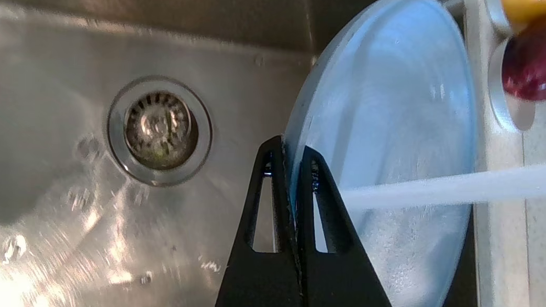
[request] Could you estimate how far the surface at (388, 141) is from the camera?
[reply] approx. 7.5 inches
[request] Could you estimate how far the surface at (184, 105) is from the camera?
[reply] approx. 14.7 inches
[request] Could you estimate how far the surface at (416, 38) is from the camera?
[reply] approx. 7.2 inches
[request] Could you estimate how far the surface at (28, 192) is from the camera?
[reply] approx. 10.7 inches
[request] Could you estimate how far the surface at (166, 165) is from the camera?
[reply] approx. 14.2 inches
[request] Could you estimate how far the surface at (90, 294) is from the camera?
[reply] approx. 11.9 inches
